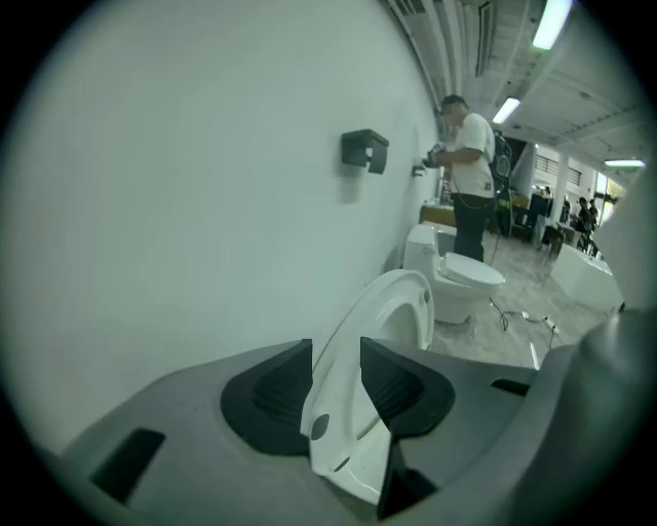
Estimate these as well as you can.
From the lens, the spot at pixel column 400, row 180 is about 99.0 centimetres away.
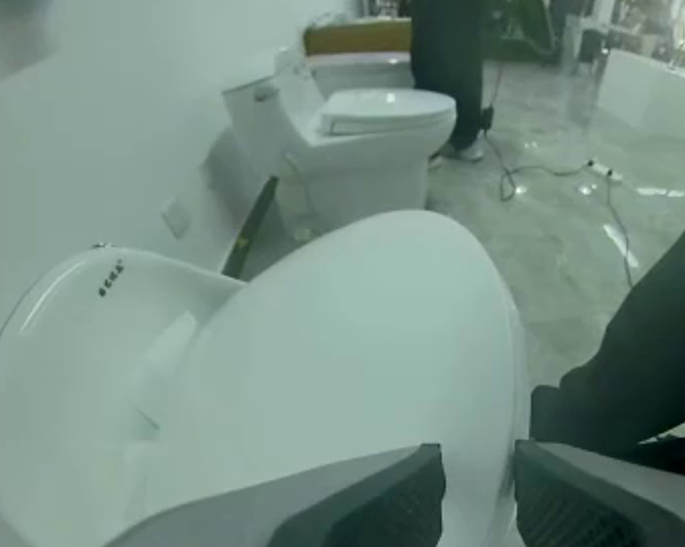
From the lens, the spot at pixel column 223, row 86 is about 88.6 centimetres away.
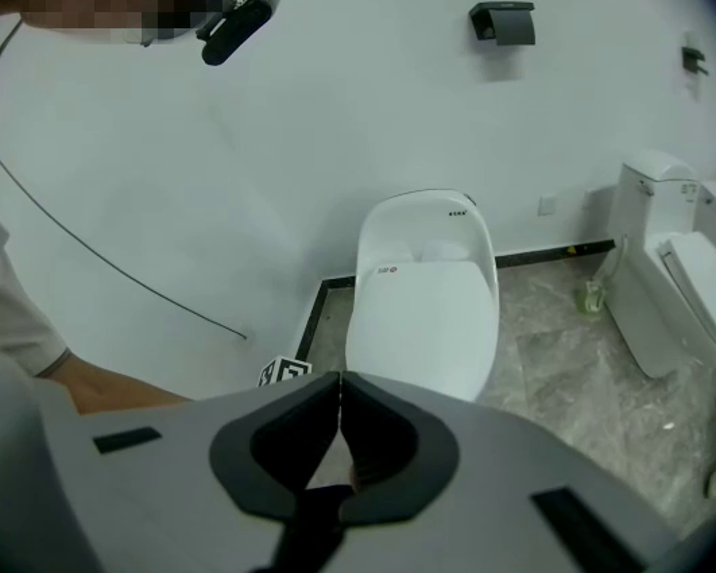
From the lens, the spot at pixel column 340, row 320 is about 115.9 centimetres away.
